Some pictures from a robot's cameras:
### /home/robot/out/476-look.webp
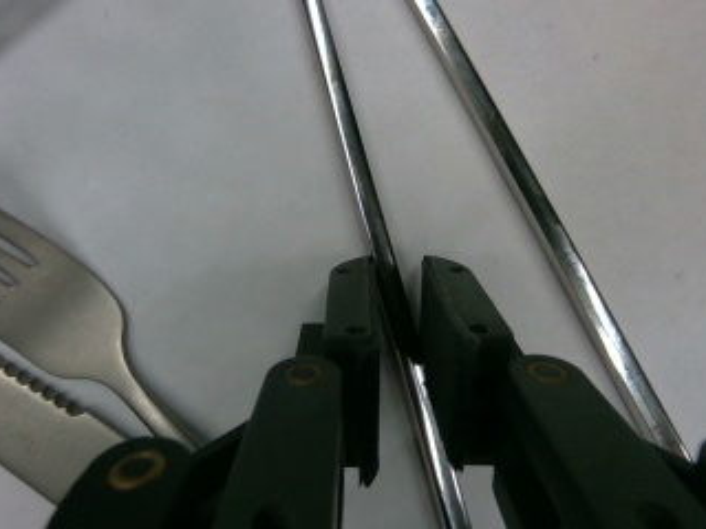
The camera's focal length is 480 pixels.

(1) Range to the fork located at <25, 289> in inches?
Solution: 4.0
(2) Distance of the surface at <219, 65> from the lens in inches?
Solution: 4.0
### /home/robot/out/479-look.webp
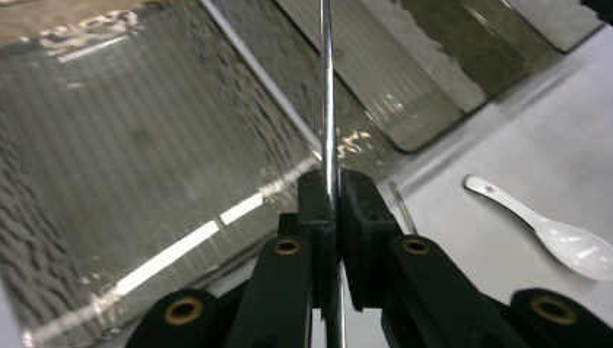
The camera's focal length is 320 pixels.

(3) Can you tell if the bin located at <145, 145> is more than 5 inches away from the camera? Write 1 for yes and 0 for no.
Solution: 1
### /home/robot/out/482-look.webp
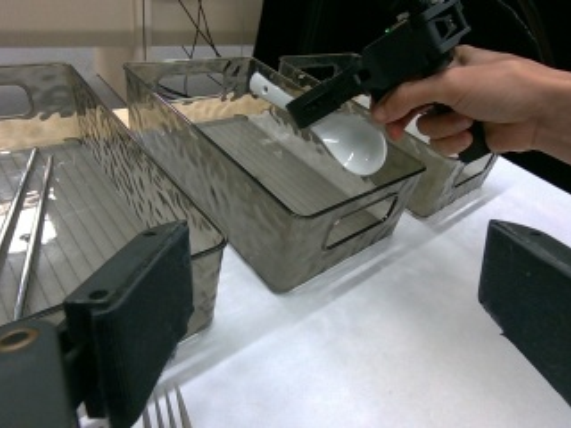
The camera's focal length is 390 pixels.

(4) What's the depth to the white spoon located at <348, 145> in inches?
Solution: 11.8
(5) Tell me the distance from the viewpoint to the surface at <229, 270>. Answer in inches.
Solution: 11.7
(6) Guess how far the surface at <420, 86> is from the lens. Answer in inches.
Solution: 9.8
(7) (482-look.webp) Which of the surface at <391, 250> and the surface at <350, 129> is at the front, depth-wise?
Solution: surface at <350, 129>
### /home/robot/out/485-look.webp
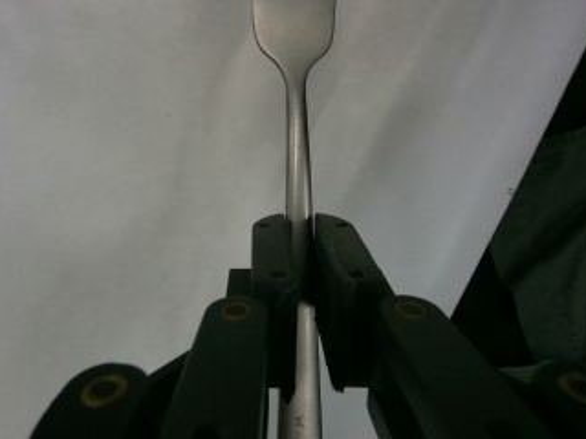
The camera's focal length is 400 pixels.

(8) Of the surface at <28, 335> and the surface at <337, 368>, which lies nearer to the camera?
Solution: surface at <337, 368>
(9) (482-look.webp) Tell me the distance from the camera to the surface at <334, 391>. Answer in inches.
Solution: 9.3
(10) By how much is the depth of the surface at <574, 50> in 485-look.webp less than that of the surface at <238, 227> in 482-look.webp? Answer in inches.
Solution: 4.1
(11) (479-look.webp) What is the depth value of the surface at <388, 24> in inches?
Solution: 13.3
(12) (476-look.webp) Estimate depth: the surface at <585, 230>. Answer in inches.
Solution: 4.5
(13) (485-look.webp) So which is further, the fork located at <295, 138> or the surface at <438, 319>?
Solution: fork located at <295, 138>
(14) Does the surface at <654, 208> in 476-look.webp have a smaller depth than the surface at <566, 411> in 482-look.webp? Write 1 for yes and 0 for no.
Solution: 1
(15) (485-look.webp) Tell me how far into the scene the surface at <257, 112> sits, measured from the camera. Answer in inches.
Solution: 6.1
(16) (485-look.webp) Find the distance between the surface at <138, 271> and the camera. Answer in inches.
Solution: 5.7
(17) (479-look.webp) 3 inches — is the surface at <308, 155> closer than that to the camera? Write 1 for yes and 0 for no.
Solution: 0
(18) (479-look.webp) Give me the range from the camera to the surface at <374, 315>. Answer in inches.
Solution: 9.0
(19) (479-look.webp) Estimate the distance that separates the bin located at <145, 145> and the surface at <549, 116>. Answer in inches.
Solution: 15.9
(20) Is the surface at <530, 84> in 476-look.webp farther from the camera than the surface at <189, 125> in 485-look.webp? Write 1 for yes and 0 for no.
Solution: 0
